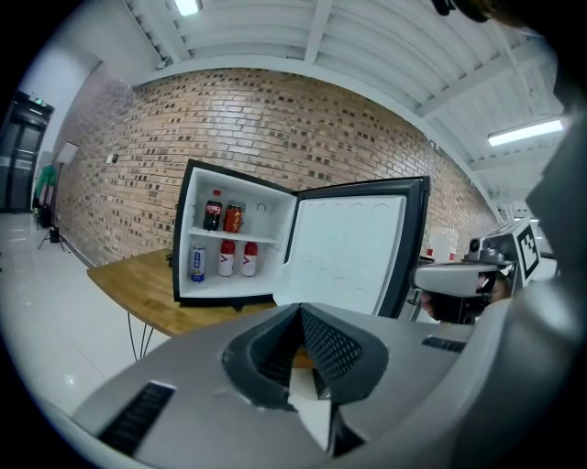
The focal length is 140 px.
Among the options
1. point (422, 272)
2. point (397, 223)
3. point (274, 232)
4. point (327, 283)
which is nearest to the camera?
point (422, 272)

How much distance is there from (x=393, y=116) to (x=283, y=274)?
1.803 metres

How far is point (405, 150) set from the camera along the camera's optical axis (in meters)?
1.070

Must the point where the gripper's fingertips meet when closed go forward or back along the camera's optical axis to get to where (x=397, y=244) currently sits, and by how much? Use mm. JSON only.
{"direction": "forward", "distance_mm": 102}

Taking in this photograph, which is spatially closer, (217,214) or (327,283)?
(327,283)

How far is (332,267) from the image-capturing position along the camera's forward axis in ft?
1.095

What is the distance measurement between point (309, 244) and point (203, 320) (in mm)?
427

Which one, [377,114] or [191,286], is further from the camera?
[377,114]

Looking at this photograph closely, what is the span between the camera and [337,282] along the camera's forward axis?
313 mm

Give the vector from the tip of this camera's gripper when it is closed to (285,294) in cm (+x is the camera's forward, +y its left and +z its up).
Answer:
(36.3, 5.0, -18.2)

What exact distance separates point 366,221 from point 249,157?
94.6 centimetres

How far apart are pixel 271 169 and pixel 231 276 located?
74.4cm

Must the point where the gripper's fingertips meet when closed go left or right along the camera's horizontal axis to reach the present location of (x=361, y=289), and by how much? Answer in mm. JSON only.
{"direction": "right", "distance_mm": 125}

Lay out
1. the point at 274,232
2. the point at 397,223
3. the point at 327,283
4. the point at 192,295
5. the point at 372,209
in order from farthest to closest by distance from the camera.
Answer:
1. the point at 274,232
2. the point at 192,295
3. the point at 327,283
4. the point at 372,209
5. the point at 397,223

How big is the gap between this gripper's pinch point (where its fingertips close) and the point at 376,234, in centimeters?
21.0

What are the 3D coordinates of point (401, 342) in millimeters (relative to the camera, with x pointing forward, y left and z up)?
(44, -48, -52)

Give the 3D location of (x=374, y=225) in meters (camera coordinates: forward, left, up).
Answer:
(0.258, -0.156, 0.008)

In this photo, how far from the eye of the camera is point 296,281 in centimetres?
44.8

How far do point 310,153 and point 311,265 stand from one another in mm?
880

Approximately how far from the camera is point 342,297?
11.62 inches

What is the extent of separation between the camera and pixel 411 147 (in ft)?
3.537

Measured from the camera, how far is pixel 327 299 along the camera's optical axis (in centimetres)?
32.8

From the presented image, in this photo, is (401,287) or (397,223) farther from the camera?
(397,223)

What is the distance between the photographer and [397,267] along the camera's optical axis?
205 millimetres

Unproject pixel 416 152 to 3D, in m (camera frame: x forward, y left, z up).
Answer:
(1.093, -1.285, 0.832)

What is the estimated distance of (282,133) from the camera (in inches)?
36.16

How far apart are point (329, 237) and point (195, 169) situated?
0.440 m
